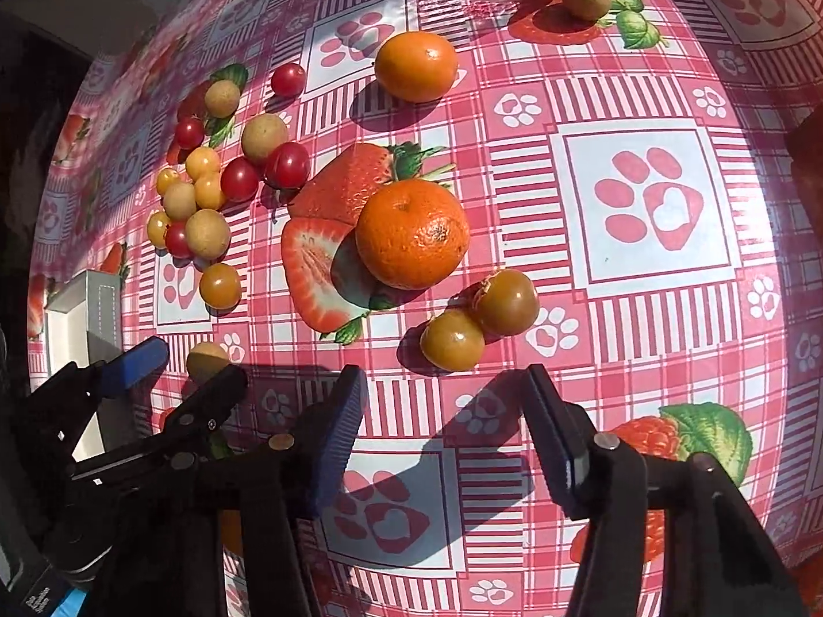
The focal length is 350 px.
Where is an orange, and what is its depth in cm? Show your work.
Pixel: (411, 230)
Edge pixels: (372, 273), (451, 194)
Size in pixels = sqrt((451 - 372)**2 + (273 - 194)**2) = 112 px
Actual size ~ 3.8 cm
Distance = focal length * actual size / size in pixels = 350 * 3.8 / 112 = 11.9 cm
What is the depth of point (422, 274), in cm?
11.5
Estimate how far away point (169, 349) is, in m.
0.176
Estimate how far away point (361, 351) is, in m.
0.141
